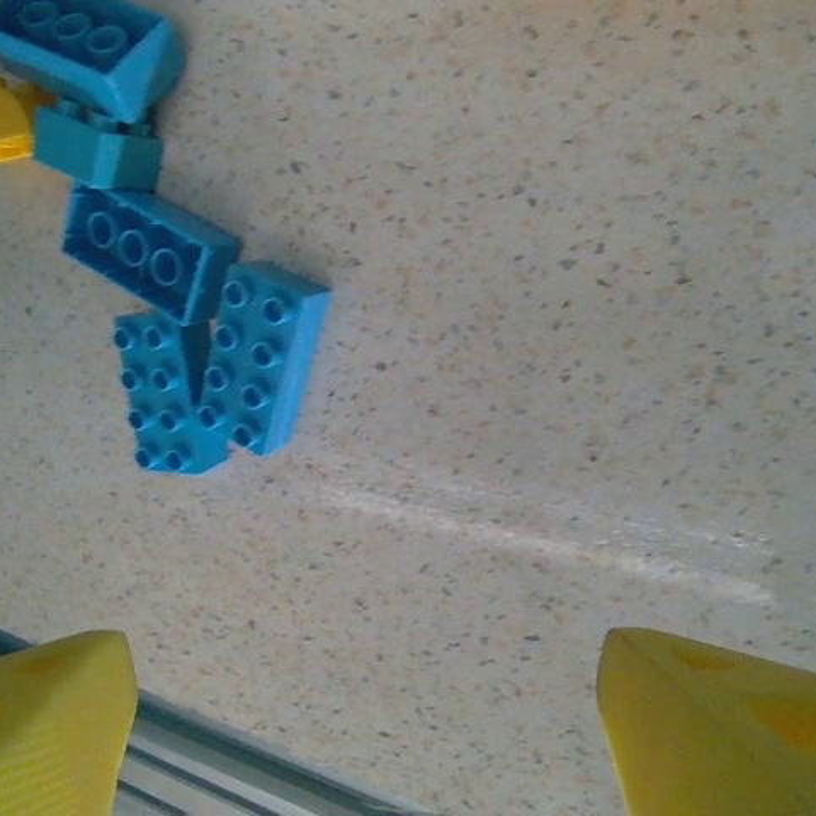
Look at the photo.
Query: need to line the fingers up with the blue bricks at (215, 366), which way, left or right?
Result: left
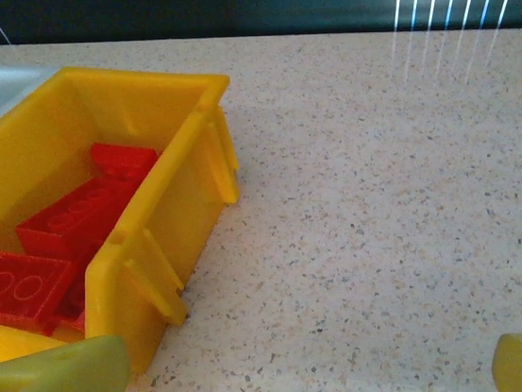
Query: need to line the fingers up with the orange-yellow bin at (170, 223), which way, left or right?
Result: left
